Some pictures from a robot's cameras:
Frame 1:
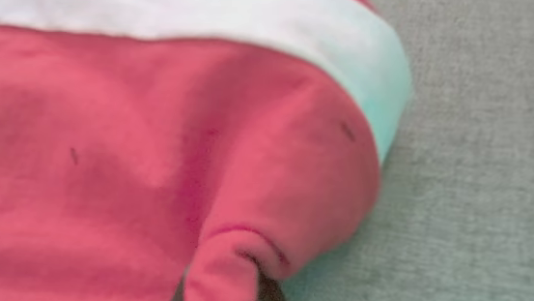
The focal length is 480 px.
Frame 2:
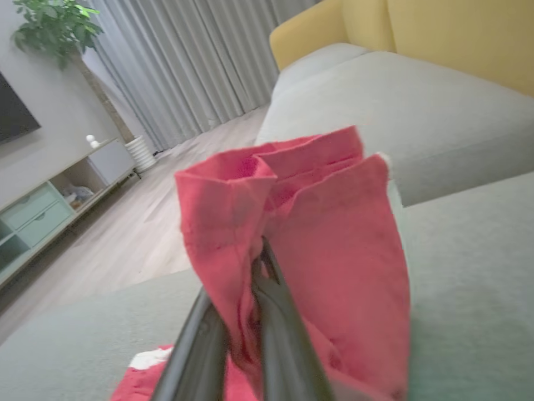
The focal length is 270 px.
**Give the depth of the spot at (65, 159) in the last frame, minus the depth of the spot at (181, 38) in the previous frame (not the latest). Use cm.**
234.3 cm

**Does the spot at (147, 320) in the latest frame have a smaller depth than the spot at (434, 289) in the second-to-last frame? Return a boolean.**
false

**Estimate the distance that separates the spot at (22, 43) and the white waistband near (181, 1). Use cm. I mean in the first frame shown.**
4.5 cm

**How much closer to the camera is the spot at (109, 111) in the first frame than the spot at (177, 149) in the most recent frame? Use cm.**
329.7 cm

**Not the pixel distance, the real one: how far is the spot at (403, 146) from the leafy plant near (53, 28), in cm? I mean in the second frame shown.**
331.2 cm

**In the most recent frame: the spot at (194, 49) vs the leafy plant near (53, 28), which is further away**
the spot at (194, 49)

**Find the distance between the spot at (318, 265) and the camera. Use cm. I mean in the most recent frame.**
11.8 cm

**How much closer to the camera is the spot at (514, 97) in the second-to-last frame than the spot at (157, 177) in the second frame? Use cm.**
246.4 cm

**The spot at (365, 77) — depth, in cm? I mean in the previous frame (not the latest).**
10.5 cm

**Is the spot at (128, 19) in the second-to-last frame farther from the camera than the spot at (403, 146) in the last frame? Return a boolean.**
false

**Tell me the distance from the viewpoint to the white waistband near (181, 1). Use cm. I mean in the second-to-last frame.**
11.8 cm

